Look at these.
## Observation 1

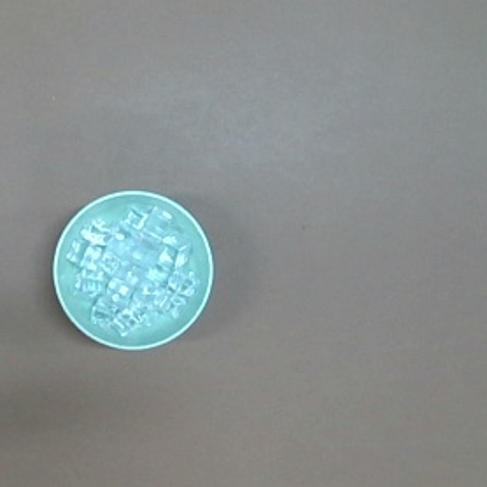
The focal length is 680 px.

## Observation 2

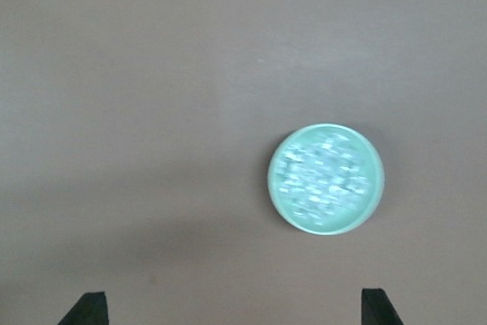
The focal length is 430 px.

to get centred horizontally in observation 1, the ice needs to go right.
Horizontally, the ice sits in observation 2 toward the right.
